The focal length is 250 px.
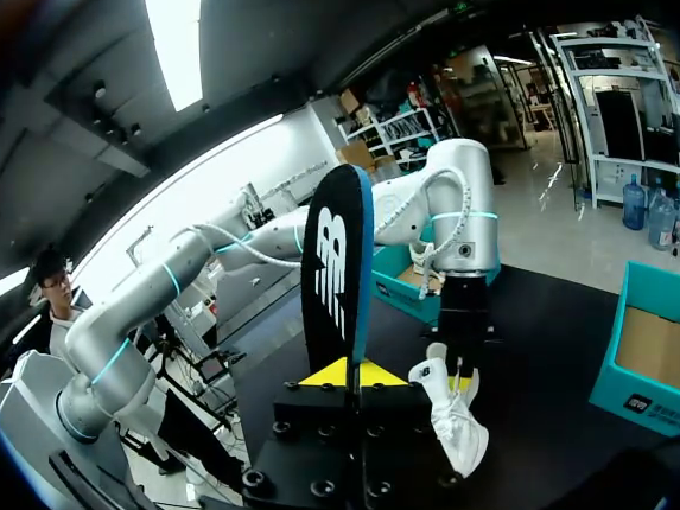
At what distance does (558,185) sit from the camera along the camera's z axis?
7.213 feet

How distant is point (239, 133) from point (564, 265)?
5125mm

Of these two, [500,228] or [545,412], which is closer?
[545,412]

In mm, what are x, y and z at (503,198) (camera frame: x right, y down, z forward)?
(2065, -749, 2623)

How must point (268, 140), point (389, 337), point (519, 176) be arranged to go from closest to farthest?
point (389, 337), point (519, 176), point (268, 140)

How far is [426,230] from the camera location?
2.936ft

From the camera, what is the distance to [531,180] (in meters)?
2.648

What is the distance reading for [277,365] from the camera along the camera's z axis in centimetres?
83.0

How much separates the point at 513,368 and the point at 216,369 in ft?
6.522

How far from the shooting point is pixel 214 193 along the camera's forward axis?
408.4cm

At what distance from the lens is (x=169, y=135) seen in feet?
11.452

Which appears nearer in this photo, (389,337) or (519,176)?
(389,337)

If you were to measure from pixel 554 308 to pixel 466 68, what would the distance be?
542.7 cm

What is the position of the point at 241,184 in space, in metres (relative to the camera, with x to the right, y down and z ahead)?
(-1.833, -1.318, 4.253)

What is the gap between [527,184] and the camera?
8.595 ft

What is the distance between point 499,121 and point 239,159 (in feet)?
17.204

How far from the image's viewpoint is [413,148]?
138.46 inches

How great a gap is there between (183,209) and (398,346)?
15.048ft

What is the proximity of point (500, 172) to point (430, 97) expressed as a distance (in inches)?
61.77

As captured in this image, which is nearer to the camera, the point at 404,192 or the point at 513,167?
the point at 404,192

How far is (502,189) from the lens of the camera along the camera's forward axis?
111.82 inches

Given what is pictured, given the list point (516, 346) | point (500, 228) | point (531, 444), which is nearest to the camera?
point (531, 444)

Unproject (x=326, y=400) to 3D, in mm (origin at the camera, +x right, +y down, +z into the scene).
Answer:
(-5, 48, 73)
